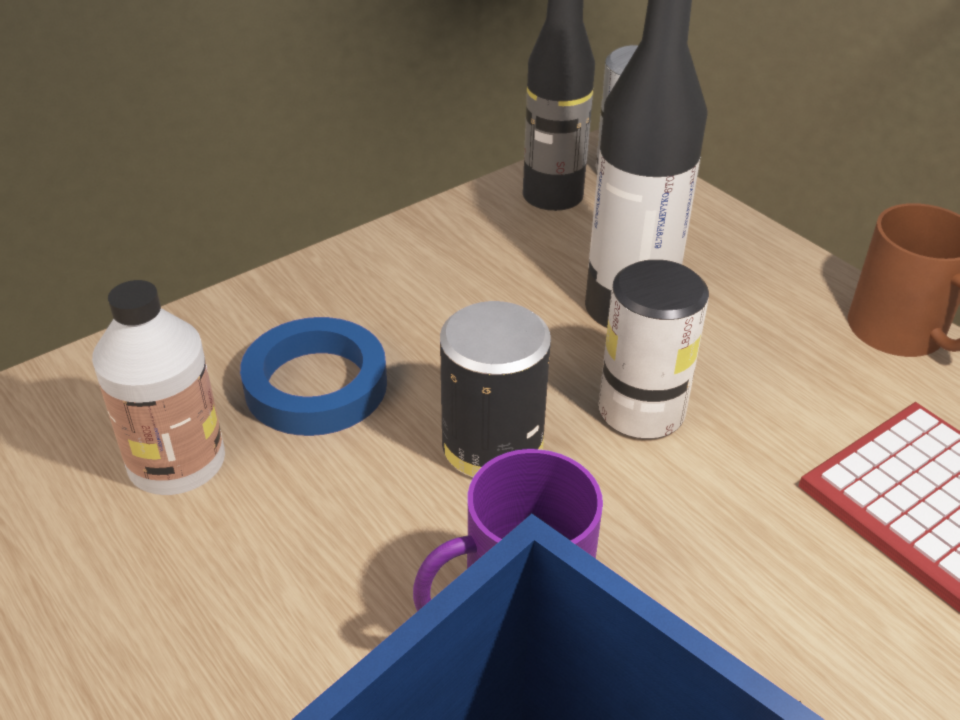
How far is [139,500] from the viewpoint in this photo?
2.380ft

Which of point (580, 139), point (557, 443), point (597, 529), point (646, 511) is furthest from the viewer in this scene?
point (580, 139)

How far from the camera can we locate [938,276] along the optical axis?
794mm

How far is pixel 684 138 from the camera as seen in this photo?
750mm

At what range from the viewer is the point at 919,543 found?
68.2cm

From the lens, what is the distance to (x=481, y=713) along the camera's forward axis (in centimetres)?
47.1

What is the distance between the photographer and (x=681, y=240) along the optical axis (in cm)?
82.1

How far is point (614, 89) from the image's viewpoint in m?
0.762

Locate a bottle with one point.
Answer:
(158, 393)

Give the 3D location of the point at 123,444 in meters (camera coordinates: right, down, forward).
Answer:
(-0.241, 0.057, 0.707)

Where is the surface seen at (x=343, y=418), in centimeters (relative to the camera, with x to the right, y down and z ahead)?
(-10.1, 4.3, 77.2)

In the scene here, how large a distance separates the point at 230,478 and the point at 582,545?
0.958ft

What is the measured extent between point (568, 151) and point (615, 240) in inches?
7.09

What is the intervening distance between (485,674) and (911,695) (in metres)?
0.308

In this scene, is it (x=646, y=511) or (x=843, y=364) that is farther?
(x=843, y=364)

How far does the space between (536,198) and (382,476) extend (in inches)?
14.61

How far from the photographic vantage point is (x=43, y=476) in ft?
2.432

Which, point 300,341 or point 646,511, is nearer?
point 646,511
